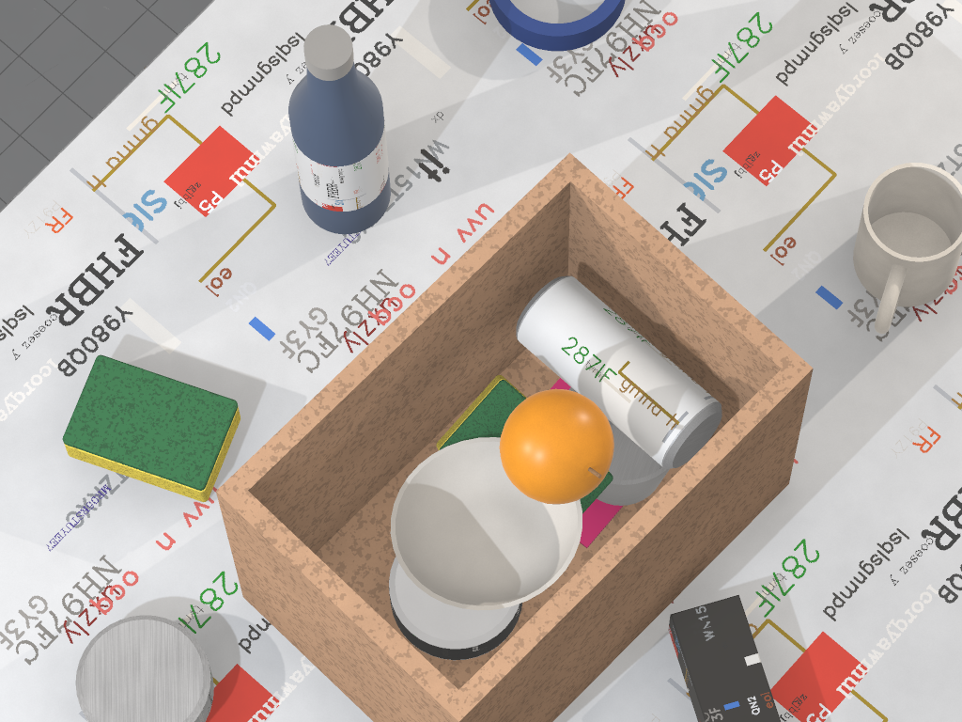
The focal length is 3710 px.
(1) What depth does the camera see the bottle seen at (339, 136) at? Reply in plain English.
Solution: Maybe 2.33 m.
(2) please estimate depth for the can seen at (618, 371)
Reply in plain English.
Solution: It's roughly 2.29 m from the lens.
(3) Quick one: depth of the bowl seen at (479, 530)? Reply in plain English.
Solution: About 2.27 m.
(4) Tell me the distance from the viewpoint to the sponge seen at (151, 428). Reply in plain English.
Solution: Close to 2.39 m.
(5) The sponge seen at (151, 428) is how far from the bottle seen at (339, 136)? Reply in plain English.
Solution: About 0.23 m, straight-line.
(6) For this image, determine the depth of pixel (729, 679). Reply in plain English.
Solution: Roughly 2.33 m from the viewpoint.
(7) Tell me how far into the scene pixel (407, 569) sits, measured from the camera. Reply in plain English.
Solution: That's 2.24 m.
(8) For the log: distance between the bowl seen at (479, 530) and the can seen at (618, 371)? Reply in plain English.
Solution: Roughly 0.13 m.
